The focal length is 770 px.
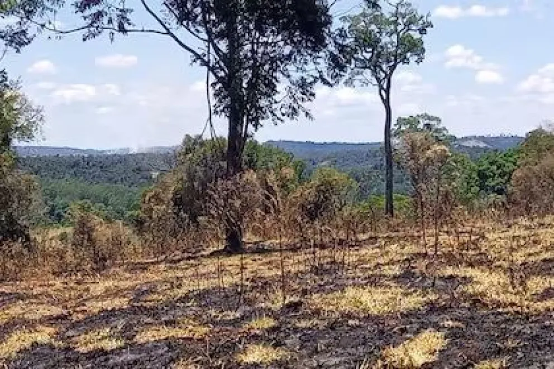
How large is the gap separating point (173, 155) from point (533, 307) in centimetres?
2778

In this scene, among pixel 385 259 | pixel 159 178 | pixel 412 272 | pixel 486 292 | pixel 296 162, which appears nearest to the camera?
pixel 486 292

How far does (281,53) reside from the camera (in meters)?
16.0

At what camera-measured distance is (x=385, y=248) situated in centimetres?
1337

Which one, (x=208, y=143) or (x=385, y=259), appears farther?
(x=208, y=143)

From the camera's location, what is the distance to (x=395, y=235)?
16359mm

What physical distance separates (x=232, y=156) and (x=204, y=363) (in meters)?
9.81

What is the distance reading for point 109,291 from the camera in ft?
37.9

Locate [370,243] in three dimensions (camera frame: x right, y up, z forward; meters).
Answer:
(1.84, -1.15, 15.04)

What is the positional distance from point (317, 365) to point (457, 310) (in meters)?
2.04

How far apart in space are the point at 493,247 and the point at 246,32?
694 cm

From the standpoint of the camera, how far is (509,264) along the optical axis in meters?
9.50

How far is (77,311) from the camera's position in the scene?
9.88 m

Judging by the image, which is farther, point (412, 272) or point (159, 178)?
point (159, 178)

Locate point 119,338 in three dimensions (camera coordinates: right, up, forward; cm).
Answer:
(-156, -152, 757)

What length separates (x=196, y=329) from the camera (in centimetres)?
758

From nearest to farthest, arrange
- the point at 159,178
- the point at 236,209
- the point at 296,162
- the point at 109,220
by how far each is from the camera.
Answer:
the point at 236,209 < the point at 109,220 < the point at 159,178 < the point at 296,162

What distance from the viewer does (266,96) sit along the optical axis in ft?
52.5

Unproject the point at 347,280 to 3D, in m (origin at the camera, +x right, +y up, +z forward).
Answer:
(0.89, -1.22, 9.69)

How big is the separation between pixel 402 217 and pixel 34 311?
1241 cm

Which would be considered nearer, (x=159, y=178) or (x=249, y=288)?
(x=249, y=288)

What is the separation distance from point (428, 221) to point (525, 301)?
8071mm

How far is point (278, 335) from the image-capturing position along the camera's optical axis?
6.91 m
